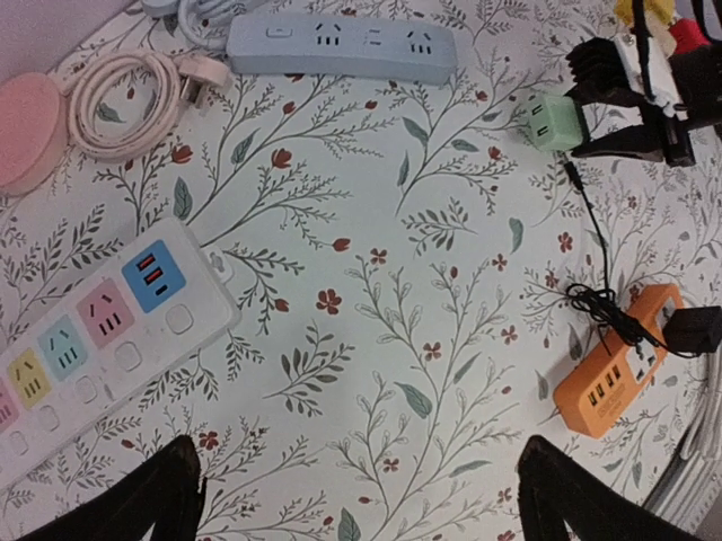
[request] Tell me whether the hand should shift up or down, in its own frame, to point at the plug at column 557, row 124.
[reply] For pointing at the plug at column 557, row 124, the required vertical shift in the tool frame is up.
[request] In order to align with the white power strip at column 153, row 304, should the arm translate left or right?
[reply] Going by the photo, left.
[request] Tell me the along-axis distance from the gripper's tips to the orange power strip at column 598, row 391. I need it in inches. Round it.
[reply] Around 5 inches to go.
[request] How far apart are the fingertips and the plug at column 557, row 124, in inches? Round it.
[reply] Roughly 11 inches.
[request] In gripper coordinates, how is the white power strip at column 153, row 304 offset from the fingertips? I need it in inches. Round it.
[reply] Go 5 inches left, 1 inch down and 5 inches forward.
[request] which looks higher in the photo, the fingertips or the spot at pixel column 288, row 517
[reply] In the photo, the fingertips appear higher than the spot at pixel column 288, row 517.
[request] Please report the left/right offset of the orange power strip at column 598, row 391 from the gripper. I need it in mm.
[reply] My estimate is 184 millimetres right.
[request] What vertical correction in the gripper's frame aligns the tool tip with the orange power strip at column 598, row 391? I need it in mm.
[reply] Shift 105 millimetres down.
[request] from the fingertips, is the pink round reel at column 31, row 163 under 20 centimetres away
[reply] no
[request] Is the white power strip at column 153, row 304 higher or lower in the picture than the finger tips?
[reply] The white power strip at column 153, row 304 is higher in the picture.
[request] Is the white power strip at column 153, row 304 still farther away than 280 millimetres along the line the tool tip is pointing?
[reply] no
